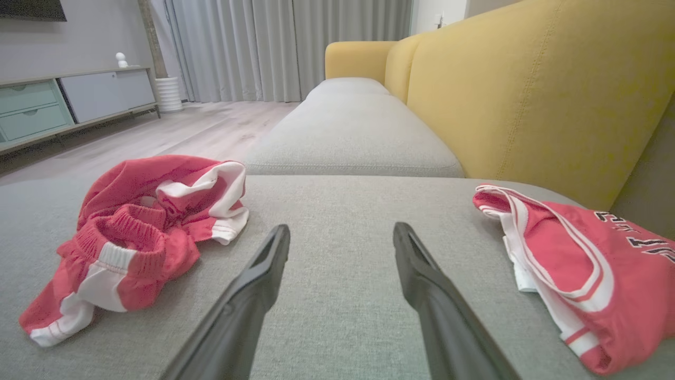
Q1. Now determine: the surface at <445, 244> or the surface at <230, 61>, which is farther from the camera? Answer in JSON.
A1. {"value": "surface at <230, 61>"}

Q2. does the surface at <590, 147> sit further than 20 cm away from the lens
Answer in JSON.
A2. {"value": true}

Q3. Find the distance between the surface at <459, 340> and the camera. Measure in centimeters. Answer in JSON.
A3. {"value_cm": 6.4}

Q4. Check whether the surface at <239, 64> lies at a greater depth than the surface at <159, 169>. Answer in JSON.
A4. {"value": true}

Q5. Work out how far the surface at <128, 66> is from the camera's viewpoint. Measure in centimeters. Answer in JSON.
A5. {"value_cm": 230.9}

